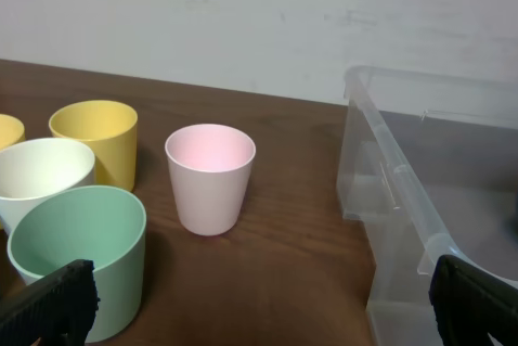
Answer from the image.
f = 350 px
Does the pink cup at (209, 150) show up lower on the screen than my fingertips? No.
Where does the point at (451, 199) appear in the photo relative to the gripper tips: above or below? In the photo, the point at (451, 199) is above the gripper tips.
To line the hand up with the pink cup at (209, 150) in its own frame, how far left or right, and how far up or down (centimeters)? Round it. The alignment correction needed for the pink cup at (209, 150) in the end effector's frame is 5 centimeters to the left and 8 centimeters down.
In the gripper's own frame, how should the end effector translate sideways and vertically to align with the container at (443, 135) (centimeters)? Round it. Aligning the claw with the container at (443, 135) in the tool frame takes 21 centimeters to the right and 8 centimeters down.
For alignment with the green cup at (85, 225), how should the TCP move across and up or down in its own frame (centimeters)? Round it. It's 12 centimeters to the left and 9 centimeters down.
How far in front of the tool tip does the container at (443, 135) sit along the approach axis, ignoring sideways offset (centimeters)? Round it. About 29 centimeters along the axis.
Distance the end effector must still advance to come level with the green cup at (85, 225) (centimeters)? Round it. Estimated 13 centimeters.
